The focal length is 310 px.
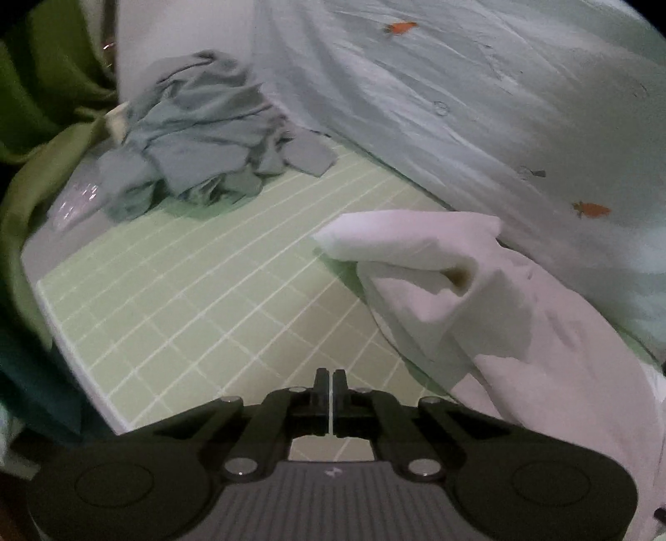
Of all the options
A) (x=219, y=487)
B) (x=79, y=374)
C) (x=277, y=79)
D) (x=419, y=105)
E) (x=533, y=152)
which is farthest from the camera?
(x=277, y=79)

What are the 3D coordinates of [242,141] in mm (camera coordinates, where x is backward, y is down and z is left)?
(-410, -232, 129)

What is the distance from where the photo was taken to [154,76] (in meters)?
0.333

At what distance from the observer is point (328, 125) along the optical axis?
0.668 metres

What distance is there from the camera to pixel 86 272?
304 mm

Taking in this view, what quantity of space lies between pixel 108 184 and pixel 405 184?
0.558 m

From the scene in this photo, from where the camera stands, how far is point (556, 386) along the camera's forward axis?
30.5 cm

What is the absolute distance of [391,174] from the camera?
628mm

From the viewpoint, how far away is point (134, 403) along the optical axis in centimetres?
22.6

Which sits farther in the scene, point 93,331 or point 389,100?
point 389,100

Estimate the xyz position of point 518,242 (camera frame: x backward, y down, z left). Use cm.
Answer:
(-50.0, -10.1, -36.0)

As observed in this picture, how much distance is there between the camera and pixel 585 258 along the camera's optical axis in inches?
16.11

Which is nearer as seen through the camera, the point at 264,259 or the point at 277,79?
the point at 264,259

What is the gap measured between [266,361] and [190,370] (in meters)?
0.074

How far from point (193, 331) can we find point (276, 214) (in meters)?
0.226

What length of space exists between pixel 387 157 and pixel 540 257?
0.377m

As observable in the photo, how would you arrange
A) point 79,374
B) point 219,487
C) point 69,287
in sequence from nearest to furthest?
1. point 219,487
2. point 79,374
3. point 69,287

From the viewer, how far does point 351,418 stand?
3.56 inches

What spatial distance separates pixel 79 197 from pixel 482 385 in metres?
0.651

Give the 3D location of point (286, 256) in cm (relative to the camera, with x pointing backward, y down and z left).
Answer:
(-38.9, -5.0, 5.4)

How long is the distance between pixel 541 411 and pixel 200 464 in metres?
0.366

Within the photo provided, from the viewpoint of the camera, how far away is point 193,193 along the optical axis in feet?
1.282

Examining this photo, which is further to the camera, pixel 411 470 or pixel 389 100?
pixel 389 100
